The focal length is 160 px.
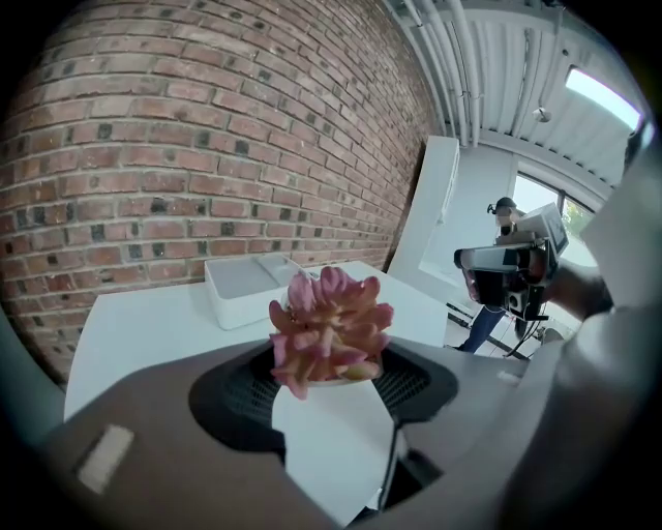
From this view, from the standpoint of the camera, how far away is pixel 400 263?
1.316 m

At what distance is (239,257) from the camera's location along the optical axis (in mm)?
461

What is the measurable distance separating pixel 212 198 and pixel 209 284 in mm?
225

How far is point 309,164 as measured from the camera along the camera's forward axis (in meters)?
0.501

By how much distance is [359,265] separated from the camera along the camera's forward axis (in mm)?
945

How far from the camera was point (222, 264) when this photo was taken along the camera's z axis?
1.251 feet

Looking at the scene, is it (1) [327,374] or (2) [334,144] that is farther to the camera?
(2) [334,144]

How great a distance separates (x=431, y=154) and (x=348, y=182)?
102.5 centimetres

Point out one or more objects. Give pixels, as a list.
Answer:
- flower (328,331)

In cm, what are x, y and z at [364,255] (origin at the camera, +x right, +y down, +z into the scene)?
(26.0, -5.2, 108.3)

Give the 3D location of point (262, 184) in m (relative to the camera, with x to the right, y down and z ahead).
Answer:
(-0.199, -0.236, 0.424)

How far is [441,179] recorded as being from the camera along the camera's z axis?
101.7 centimetres

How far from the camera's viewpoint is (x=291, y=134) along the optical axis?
0.405 m

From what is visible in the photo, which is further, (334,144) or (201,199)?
(334,144)

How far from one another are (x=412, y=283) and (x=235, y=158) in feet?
4.681

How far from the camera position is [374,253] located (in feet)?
3.924

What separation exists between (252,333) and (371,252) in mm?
1002

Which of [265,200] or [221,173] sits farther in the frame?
[265,200]
